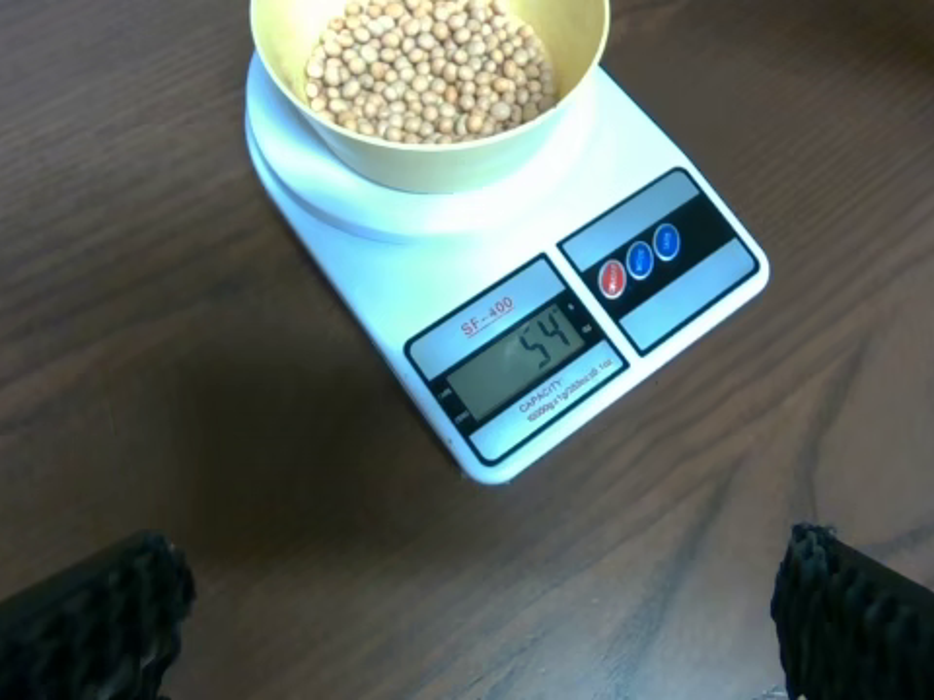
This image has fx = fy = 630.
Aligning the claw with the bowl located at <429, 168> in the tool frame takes 2 centimetres to the left and 3 centimetres up.
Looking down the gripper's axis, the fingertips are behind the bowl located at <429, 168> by 15 centimetres.
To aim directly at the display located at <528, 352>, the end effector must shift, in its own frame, down.
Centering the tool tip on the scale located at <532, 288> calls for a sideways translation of 2 centimetres to the right.
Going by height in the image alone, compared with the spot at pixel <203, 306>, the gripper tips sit lower.
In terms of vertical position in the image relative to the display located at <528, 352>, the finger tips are further down.
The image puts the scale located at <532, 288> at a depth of 24 centimetres.
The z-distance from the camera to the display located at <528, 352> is 24 centimetres.
